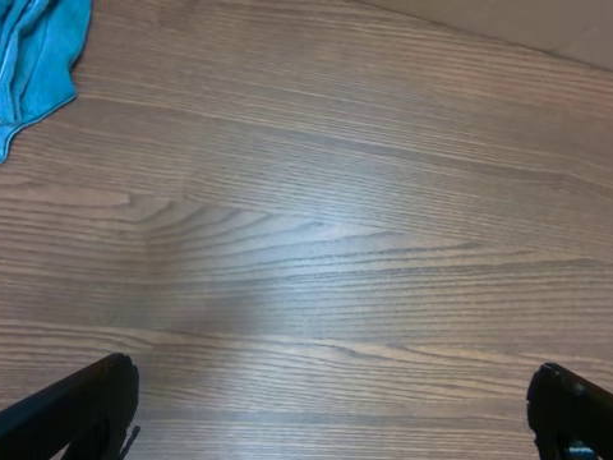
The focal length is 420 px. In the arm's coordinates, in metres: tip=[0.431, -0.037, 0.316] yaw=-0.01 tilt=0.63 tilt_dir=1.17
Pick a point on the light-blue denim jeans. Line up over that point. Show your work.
Light-blue denim jeans: at (1, 61)
Going straight down, the gripper lands at: (245, 302)
Error right in the picture ≈ -0.208 m
Error up in the picture ≈ 0.198 m
Picture right, in the arm's axes = (cos(yaw), sin(yaw)) = (cos(-0.01), sin(-0.01)) = (1.000, -0.010)
Picture up, in the arm's axes = (-sin(yaw), cos(yaw)) = (0.010, 1.000)
Move = error right * picture right + error up * picture up = -0.208 * (1.000, -0.010) + 0.198 * (0.010, 1.000) = (-0.206, 0.200) m
Target = tip + move = (0.431, -0.037) + (-0.206, 0.200) = (0.225, 0.163) m
Distance to move = sqrt((-0.206)^2 + 0.200^2) = 0.287 m
Already lined up (within 0.02 m)? 0.287 >= 0.02, so no
